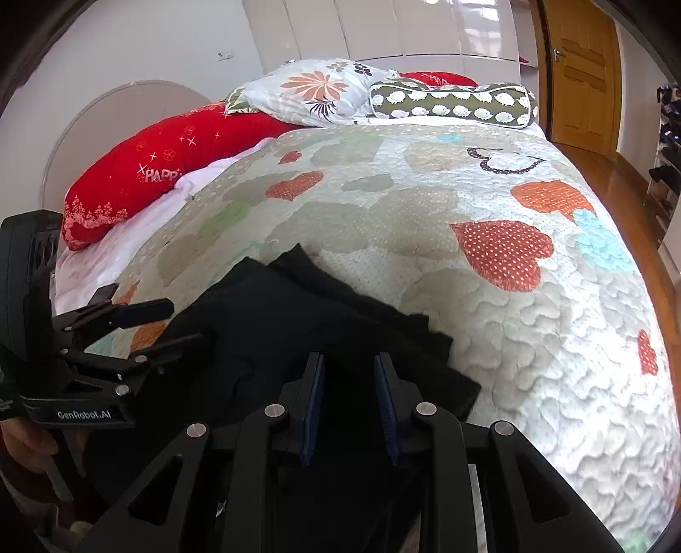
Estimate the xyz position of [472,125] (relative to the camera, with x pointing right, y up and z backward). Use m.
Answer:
(0.264, 0.355, -0.423)

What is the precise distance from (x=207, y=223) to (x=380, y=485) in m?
0.402

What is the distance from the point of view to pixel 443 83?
29.98 inches

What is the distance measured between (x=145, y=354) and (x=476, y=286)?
0.710 ft

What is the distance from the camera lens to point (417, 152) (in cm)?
35.4

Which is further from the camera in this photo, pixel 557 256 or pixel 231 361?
pixel 557 256

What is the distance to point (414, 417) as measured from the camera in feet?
0.237

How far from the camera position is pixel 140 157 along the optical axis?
1.725 ft

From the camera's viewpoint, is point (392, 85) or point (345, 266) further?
point (392, 85)

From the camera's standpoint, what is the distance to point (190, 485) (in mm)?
42

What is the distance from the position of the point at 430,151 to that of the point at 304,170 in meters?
0.207

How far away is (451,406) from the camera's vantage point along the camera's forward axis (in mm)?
102

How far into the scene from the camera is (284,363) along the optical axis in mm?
134

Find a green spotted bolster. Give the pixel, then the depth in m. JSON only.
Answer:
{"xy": [451, 104], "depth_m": 0.448}

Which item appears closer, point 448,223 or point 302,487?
point 302,487

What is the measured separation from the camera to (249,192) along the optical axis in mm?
394

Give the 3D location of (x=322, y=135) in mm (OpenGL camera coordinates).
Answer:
(-54, 356, -511)

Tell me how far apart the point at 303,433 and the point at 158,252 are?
418 mm
